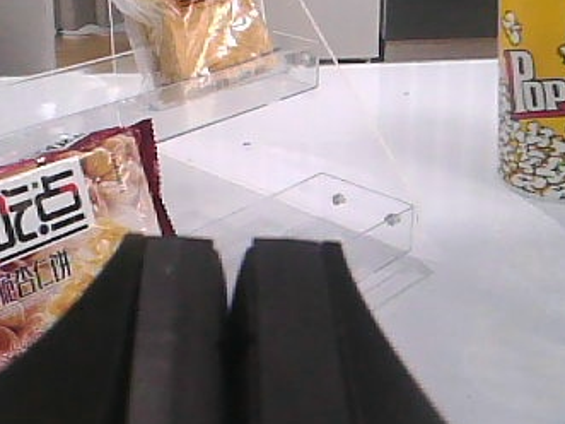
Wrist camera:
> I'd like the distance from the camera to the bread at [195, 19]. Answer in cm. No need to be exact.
48 cm
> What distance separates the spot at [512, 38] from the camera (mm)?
590 mm
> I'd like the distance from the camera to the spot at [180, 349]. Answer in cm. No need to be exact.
9 cm
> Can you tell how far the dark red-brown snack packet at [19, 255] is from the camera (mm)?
357 mm
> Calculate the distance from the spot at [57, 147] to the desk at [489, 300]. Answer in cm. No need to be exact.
27 cm
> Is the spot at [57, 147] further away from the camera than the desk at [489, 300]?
No
